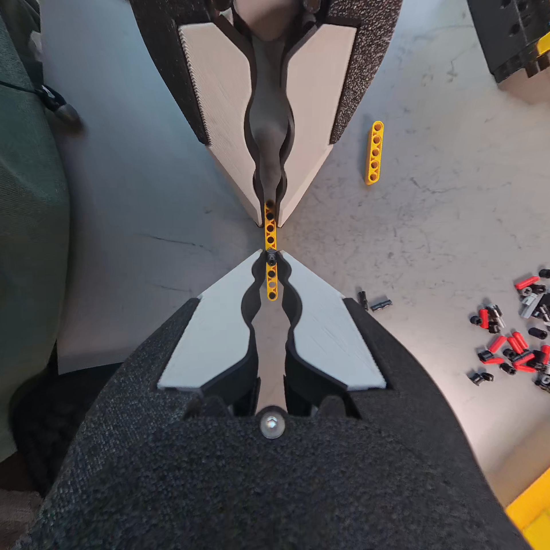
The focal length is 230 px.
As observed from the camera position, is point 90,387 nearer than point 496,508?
No

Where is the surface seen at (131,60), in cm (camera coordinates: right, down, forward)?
(-9.6, -14.3, 15.4)

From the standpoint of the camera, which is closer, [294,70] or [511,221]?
[294,70]

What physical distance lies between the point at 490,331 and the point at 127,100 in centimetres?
32.5

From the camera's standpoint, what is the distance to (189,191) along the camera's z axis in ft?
0.557

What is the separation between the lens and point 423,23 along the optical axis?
0.503 ft

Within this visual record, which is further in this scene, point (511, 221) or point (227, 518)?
point (511, 221)

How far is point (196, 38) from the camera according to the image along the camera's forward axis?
0.277ft

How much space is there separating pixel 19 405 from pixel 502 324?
1.280 feet

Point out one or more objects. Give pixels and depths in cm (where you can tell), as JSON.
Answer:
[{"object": "yellow-black model", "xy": [518, 38], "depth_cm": 13.8}, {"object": "small dark pin", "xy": [270, 257]}, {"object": "beam", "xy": [270, 233], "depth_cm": 16.4}]

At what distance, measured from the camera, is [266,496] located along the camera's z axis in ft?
0.136

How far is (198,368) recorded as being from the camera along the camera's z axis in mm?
68

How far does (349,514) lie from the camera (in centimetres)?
4.0

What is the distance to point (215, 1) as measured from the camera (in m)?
0.077

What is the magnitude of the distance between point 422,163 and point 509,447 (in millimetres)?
269

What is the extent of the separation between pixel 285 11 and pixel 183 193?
4.52 inches

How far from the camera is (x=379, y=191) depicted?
0.565 ft

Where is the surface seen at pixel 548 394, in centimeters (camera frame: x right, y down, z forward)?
(24.4, 10.7, 20.5)
